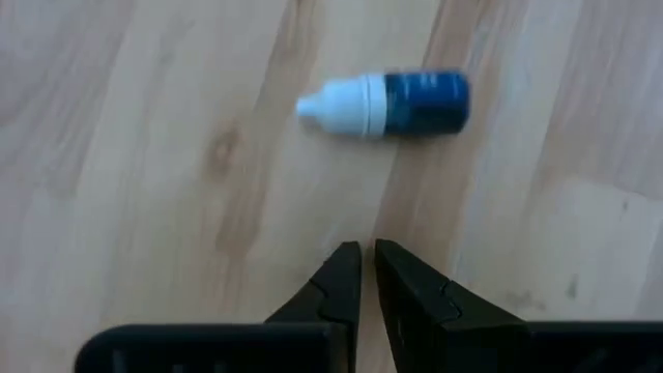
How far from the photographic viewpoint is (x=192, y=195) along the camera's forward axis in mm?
97

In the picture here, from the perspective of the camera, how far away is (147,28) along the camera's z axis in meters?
0.095

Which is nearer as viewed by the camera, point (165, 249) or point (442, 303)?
point (442, 303)

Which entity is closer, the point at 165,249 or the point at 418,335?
the point at 418,335

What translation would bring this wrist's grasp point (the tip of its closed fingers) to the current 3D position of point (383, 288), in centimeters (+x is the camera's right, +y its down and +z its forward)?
(0.4, 0.9, -1.5)

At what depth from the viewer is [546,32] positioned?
0.334 ft

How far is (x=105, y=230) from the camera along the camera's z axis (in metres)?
0.097

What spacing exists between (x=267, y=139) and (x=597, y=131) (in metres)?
0.102

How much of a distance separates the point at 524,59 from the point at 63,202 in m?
0.144

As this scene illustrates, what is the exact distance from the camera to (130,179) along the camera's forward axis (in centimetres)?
9.6

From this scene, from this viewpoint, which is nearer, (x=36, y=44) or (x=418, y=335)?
(x=418, y=335)

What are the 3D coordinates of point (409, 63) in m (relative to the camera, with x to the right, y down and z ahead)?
(0.022, -0.037, 0.098)

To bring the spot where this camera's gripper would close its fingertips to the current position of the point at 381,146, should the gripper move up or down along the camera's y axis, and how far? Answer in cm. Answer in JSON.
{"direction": "up", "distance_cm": 3.2}

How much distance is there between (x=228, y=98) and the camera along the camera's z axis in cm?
9.7

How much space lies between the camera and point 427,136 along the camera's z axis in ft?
0.325

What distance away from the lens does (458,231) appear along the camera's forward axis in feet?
0.331

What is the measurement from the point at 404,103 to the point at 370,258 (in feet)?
0.149

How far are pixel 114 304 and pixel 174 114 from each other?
0.059 m

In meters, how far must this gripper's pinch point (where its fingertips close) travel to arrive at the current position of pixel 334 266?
0.028

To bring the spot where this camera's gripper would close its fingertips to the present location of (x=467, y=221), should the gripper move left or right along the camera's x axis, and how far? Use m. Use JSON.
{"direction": "right", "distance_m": 0.030}

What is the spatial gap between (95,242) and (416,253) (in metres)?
0.095

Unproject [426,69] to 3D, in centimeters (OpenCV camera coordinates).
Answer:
(2.7, -3.5, 9.9)

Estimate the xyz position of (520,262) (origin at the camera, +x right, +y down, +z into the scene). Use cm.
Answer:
(5.8, 2.2, 10.4)

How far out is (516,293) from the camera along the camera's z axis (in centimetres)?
10.5
